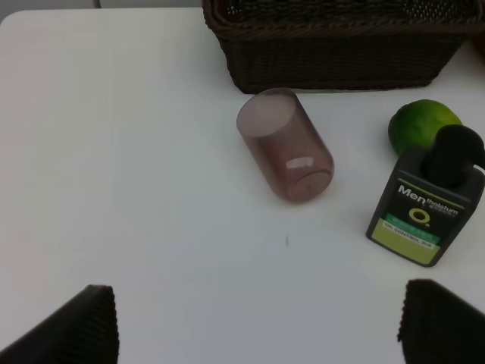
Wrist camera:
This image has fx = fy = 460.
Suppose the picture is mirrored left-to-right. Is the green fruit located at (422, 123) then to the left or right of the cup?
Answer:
left
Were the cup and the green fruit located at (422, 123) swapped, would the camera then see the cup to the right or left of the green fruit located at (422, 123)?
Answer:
right
